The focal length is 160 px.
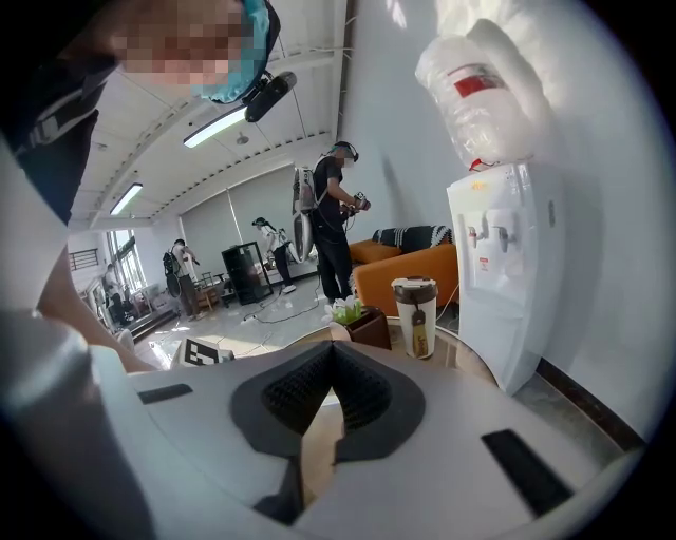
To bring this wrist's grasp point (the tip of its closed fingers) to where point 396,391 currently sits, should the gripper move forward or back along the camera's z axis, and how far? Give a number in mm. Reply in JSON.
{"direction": "back", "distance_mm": 56}

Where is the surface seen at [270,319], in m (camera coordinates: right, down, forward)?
(-0.835, 0.677, 1.924)

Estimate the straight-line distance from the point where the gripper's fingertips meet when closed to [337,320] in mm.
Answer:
298

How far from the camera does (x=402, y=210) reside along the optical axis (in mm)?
1447

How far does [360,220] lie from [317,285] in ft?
4.74

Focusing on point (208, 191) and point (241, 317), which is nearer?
point (241, 317)

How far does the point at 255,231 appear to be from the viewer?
332.3 centimetres

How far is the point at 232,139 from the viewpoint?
2.05m

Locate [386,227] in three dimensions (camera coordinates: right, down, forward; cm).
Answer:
(66.6, -52.3, 204.0)

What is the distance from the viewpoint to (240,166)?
287.7 cm

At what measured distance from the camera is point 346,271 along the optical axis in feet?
4.67

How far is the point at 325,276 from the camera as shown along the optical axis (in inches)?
64.19

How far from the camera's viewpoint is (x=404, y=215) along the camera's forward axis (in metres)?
1.46

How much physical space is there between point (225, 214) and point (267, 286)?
6.506ft

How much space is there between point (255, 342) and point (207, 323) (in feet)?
4.80

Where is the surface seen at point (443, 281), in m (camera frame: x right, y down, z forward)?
(0.677, 0.092, 0.899)

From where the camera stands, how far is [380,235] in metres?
2.12

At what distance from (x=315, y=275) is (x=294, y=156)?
101.97 inches

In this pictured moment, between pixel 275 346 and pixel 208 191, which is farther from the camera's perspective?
pixel 208 191

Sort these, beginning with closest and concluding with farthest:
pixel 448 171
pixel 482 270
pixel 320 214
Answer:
pixel 482 270, pixel 448 171, pixel 320 214

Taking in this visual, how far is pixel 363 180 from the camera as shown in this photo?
2318mm

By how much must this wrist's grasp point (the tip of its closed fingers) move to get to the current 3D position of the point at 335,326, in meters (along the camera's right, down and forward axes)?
(0.006, 0.100, 0.287)

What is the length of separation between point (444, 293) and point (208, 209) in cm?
461.9

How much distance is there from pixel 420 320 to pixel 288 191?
11.662 ft

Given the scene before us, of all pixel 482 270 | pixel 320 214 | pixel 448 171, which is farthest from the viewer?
pixel 320 214

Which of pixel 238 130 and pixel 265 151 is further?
pixel 265 151

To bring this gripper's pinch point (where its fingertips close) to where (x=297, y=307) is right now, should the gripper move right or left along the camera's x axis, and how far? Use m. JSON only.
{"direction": "left", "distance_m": 0.511}
